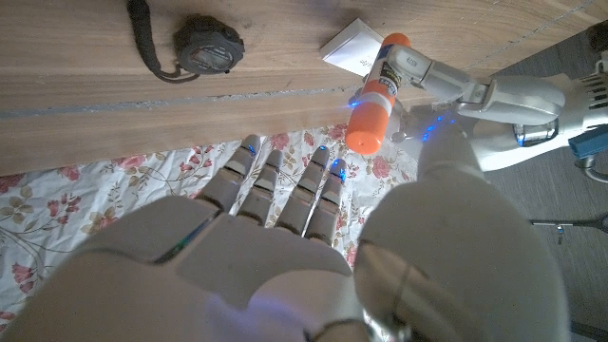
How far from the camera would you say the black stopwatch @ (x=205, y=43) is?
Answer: roughly 19.7cm
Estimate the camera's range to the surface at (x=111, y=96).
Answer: roughly 26.2cm
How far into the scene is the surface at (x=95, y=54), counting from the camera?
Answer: roughly 19.8cm
